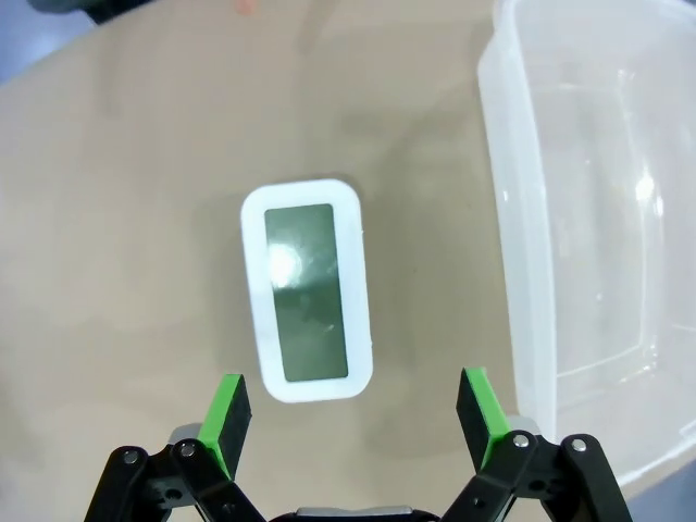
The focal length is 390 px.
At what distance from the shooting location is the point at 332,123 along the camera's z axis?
263 mm

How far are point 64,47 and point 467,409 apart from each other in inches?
15.44

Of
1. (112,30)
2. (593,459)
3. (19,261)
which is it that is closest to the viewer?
(593,459)

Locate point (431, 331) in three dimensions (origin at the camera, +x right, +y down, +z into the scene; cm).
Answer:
(6.2, 4.6, 28.9)

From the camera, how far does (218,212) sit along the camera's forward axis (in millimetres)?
271

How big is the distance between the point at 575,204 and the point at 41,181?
44.1 cm

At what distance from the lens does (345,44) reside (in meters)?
0.25

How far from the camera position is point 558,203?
274mm

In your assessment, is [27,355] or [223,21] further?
[27,355]

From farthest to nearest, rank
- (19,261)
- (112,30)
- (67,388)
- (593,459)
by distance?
(67,388), (19,261), (112,30), (593,459)

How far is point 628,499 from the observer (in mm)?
339

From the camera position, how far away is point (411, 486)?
0.31m

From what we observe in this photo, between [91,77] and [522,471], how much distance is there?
1.199 ft

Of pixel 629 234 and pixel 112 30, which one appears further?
pixel 629 234

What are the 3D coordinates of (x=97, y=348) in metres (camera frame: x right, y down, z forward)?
(-0.213, 0.067, 0.286)

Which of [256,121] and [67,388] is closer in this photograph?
[256,121]

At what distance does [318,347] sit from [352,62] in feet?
0.64

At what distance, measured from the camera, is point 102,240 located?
10.68 inches

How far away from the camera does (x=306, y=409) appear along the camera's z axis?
298mm

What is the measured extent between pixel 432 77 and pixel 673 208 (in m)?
0.24

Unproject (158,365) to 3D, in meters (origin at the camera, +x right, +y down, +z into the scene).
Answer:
(-0.153, 0.078, 0.289)

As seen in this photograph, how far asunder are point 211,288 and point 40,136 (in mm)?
210

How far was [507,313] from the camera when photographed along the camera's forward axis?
289 millimetres
